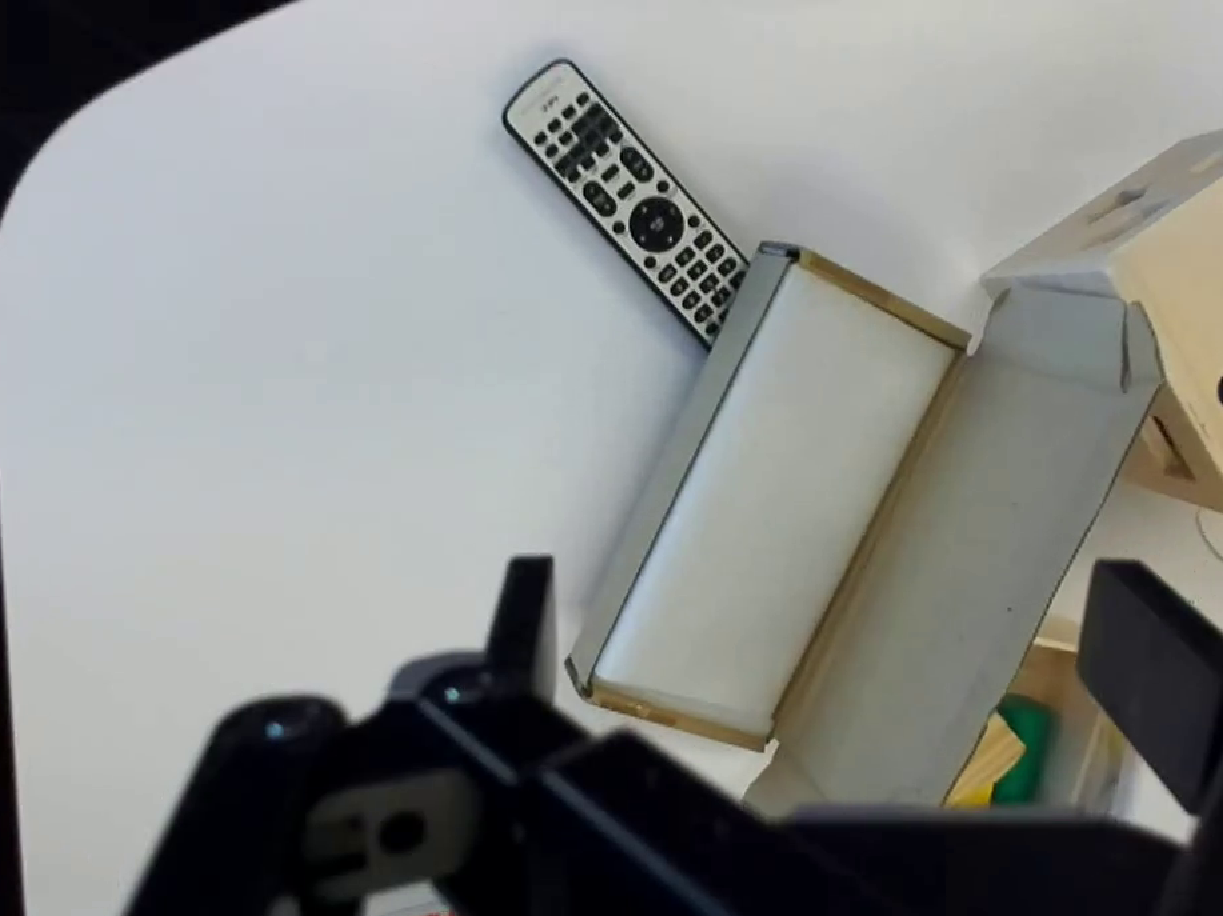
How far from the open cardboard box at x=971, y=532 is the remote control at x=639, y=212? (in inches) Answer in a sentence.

I'd say 9.7 inches.

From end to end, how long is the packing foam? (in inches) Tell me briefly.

9.7 inches or so.

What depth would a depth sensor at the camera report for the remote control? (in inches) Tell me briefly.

Around 21.2 inches.

